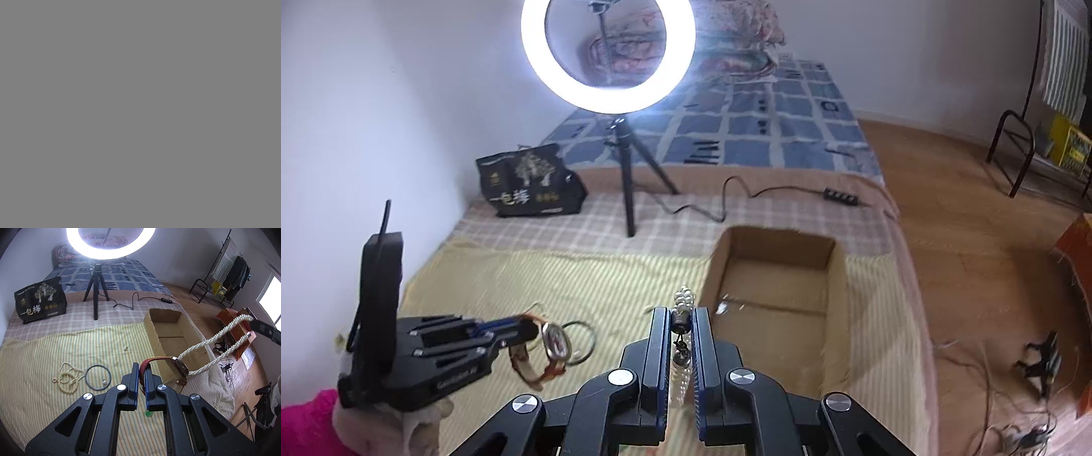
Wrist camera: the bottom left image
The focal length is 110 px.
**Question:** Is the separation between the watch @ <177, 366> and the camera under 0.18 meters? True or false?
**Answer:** True

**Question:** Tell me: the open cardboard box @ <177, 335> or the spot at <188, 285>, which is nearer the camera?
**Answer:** open cardboard box @ <177, 335>

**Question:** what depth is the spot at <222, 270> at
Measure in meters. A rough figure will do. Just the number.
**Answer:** 1.22

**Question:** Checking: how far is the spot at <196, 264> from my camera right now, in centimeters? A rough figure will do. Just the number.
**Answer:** 148

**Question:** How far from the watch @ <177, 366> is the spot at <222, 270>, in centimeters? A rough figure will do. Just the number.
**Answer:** 219

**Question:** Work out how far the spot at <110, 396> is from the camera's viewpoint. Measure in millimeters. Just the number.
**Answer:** 68

